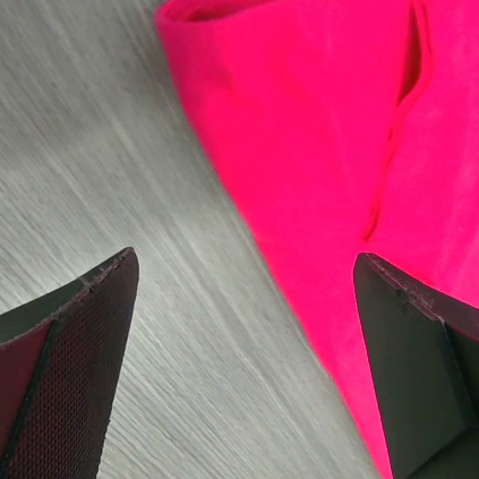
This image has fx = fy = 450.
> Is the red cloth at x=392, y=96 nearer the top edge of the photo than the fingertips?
yes
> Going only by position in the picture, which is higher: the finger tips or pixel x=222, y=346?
the finger tips
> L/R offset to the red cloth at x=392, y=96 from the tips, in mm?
83 right
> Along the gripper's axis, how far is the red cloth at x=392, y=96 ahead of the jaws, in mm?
136
